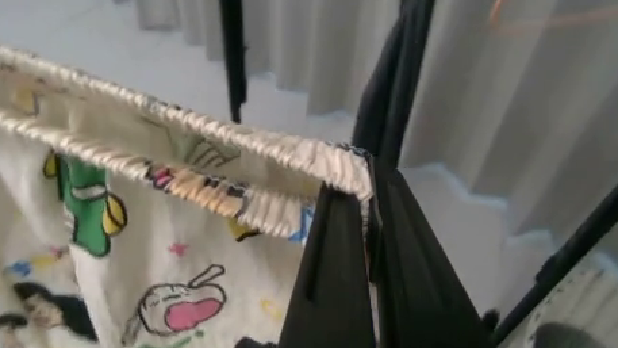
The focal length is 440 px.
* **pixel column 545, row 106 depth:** 112.2 cm
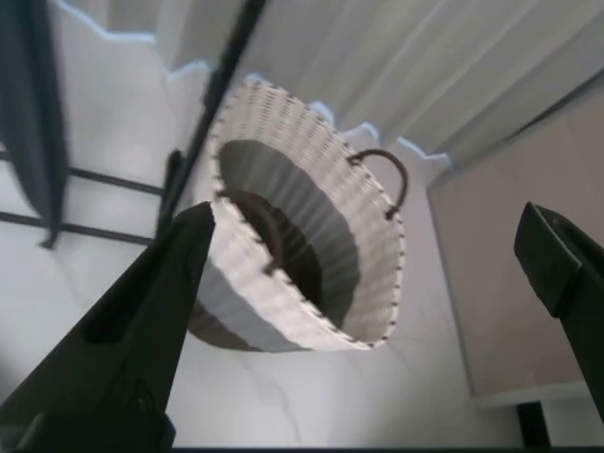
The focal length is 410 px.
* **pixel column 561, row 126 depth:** 117.5 cm
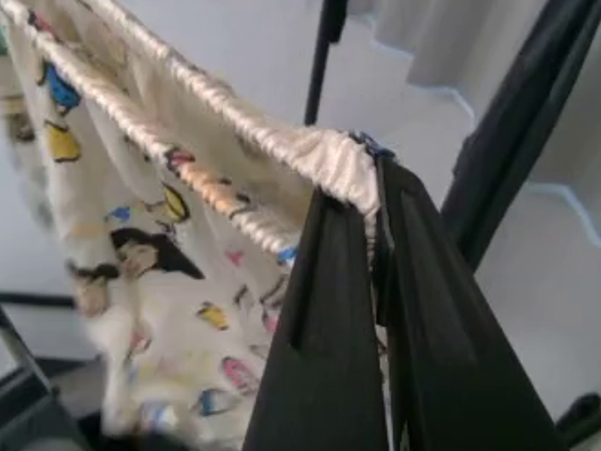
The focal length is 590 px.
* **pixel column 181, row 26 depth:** 165.5 cm
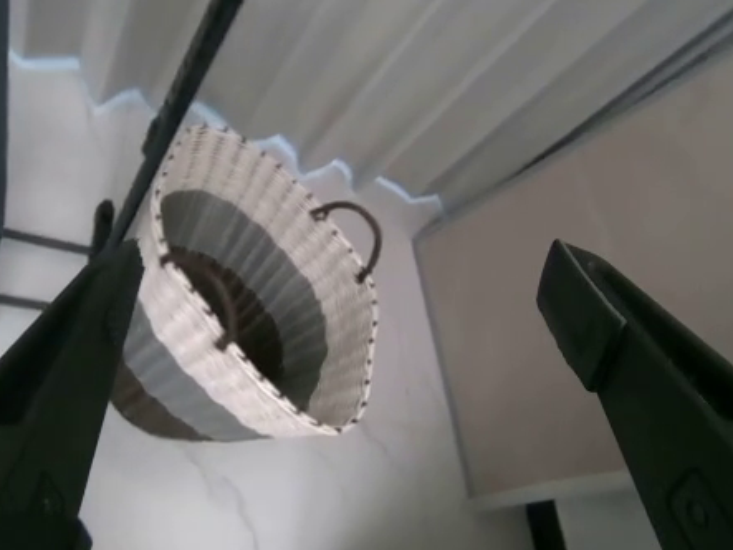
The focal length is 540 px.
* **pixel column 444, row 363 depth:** 156.9 cm
